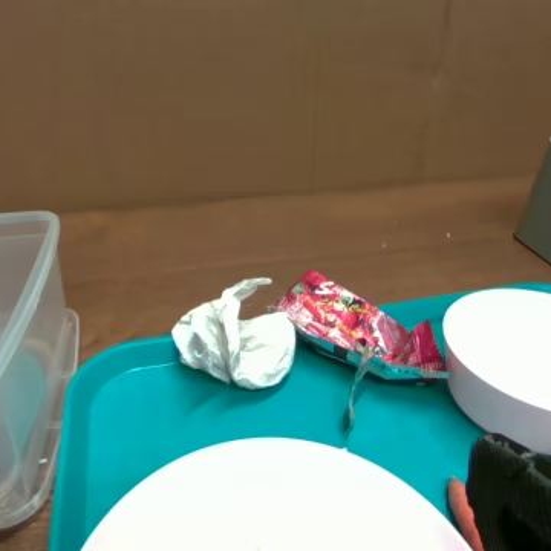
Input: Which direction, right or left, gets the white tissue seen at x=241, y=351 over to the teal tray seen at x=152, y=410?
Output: left
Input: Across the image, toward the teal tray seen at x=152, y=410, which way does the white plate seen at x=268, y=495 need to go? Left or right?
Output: left
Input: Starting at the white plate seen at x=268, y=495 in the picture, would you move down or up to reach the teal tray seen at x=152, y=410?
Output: up
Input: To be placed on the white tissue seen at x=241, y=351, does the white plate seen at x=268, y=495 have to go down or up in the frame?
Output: up
